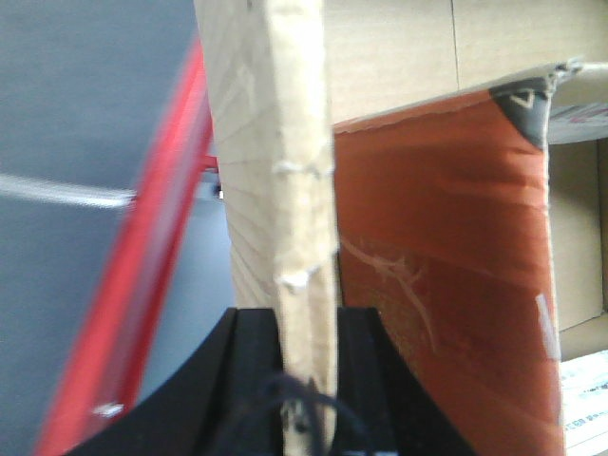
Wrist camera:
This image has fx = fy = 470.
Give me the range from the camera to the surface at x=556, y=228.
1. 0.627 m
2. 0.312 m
2
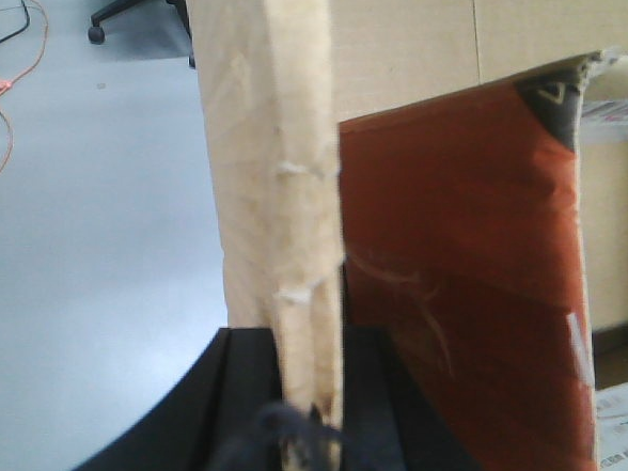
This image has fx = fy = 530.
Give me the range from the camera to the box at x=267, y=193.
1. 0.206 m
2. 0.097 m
2
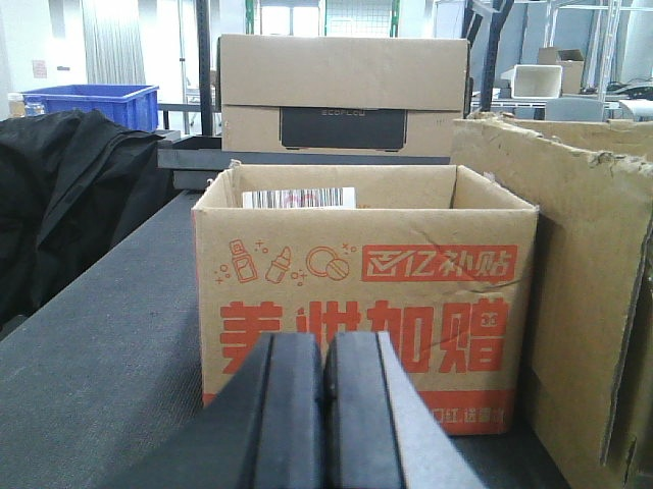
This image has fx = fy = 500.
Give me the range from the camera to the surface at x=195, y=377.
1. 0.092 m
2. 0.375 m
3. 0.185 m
2
